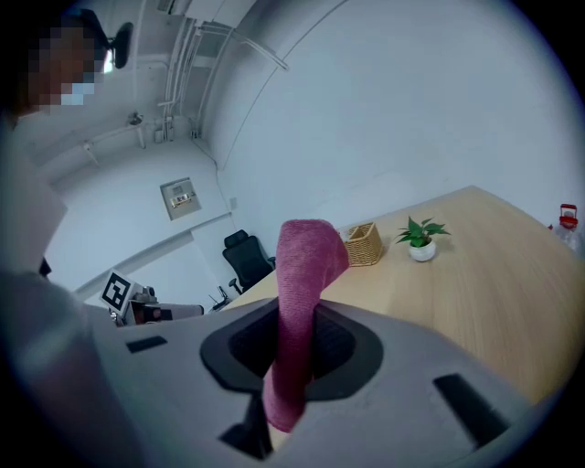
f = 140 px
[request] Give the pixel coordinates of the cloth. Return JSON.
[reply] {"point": [306, 273]}
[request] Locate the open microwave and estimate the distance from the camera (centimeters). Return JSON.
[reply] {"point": null, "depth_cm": null}
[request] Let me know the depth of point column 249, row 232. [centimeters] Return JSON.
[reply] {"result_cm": 213.3}
